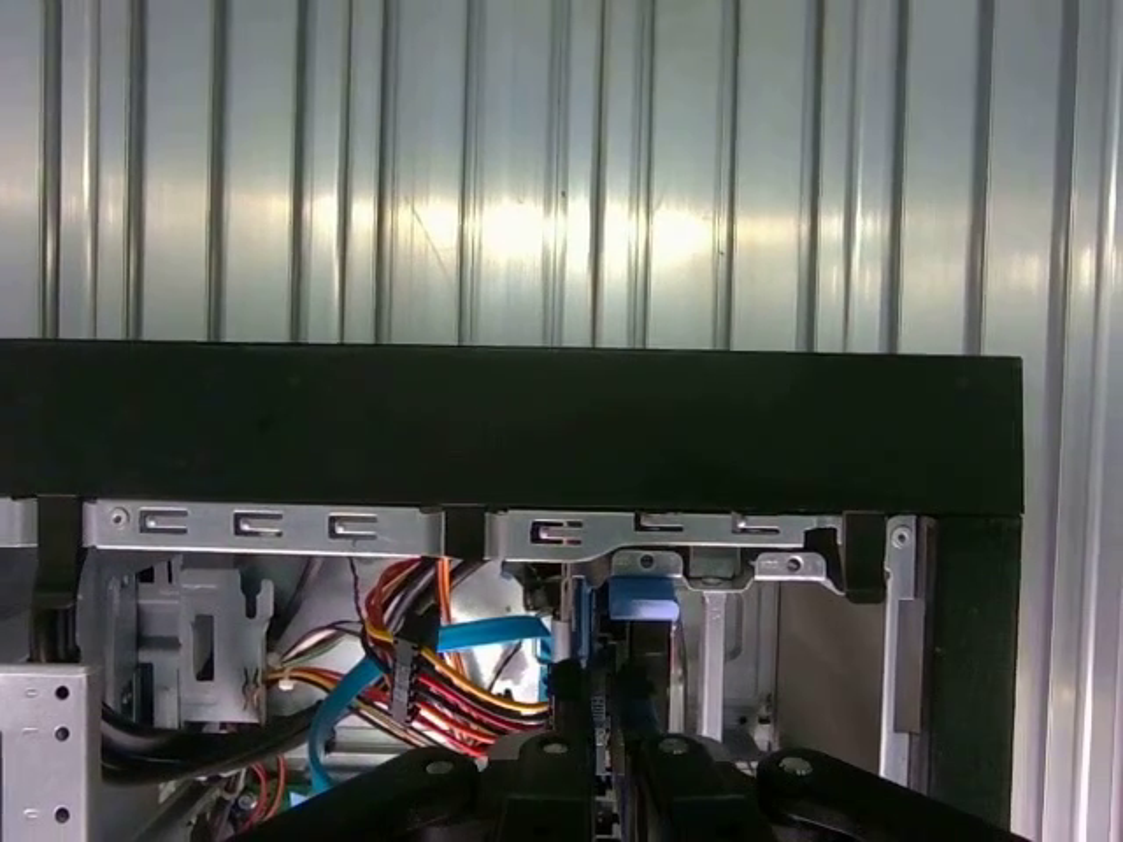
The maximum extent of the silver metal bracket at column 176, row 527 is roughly 84 millimeters.
